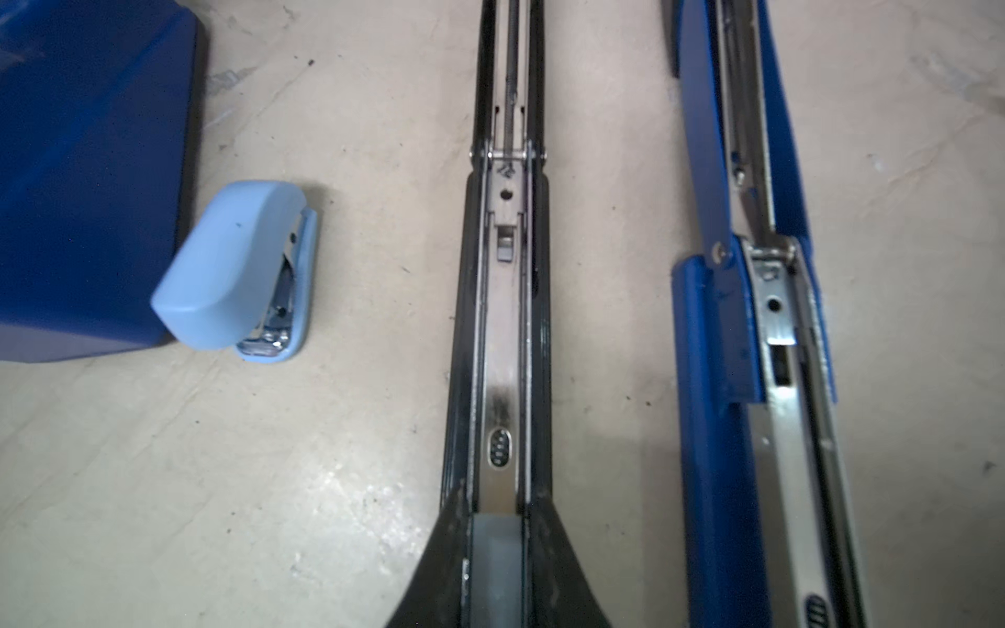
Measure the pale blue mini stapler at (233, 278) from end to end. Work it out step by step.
Physical size ≈ 5.4 cm
Edges: (225, 346), (245, 181)
Size in the image = √((245 - 225)² + (346 - 181)²) = 166 px
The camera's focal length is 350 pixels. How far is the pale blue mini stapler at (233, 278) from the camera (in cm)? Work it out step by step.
Depth = focal length × physical size / size in the image = 350 × 5.4 / 166 = 11.4 cm
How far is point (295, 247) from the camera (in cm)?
13.6
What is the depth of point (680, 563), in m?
0.111
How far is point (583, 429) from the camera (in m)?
0.121
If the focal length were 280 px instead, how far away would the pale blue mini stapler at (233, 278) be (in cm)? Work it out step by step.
Depth = focal length × physical size / size in the image = 280 × 5.4 / 166 = 9.1 cm
